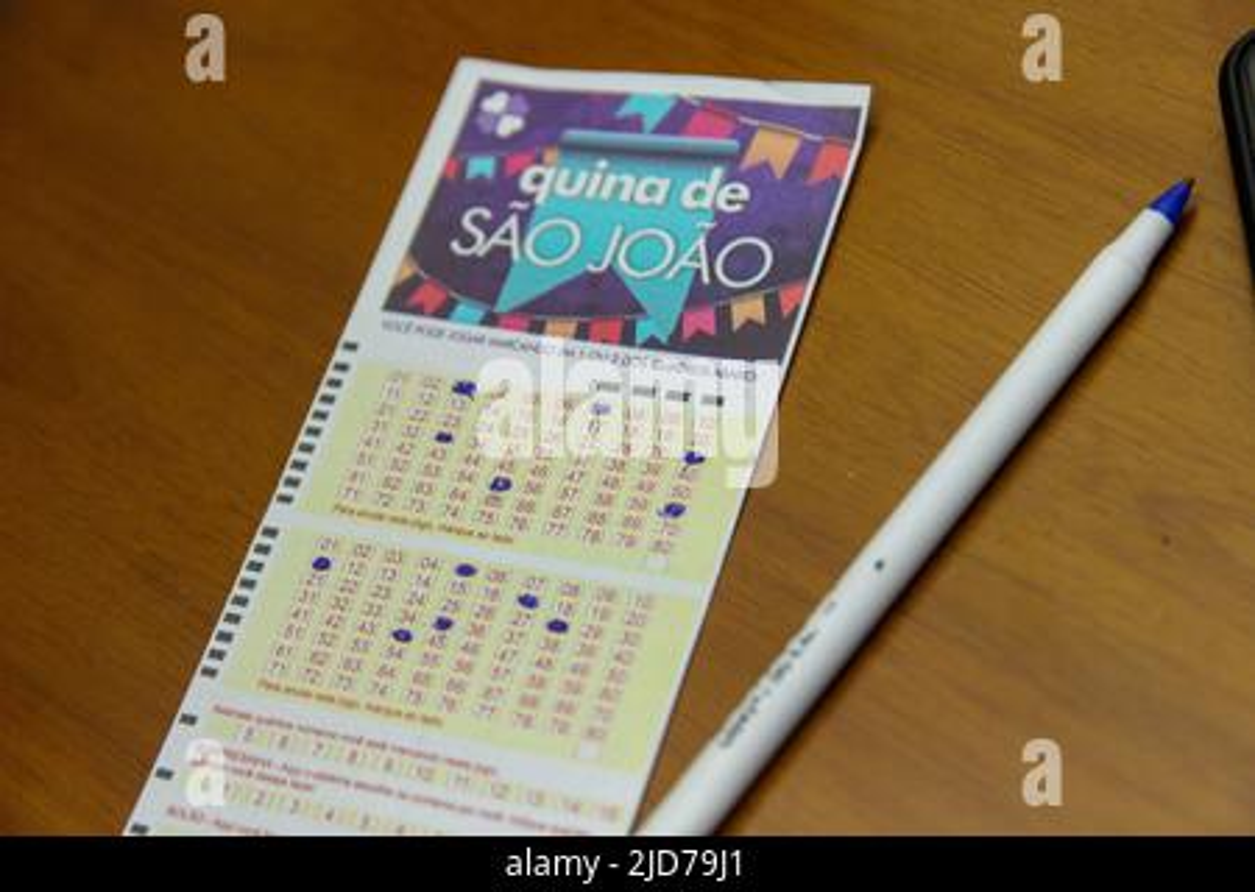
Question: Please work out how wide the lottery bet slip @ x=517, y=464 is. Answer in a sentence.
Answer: In reality, the lottery bet slip @ x=517, y=464 is 68 mm wide.

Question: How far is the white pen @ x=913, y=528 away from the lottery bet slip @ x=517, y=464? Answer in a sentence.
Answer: The white pen @ x=913, y=528 and the lottery bet slip @ x=517, y=464 sit about 64 mm from each other.

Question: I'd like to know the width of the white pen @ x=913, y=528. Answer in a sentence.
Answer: The true width of the white pen @ x=913, y=528 is 7 mm.

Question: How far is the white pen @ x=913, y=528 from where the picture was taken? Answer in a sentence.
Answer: The depth of the white pen @ x=913, y=528 is 343 mm.

